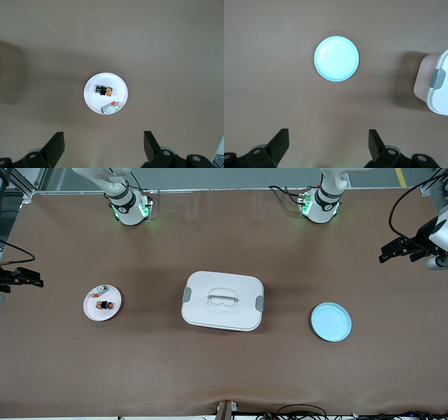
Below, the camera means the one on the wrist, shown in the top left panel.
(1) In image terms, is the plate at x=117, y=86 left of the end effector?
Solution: no
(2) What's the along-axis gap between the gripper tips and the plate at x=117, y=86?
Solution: 41.5 cm
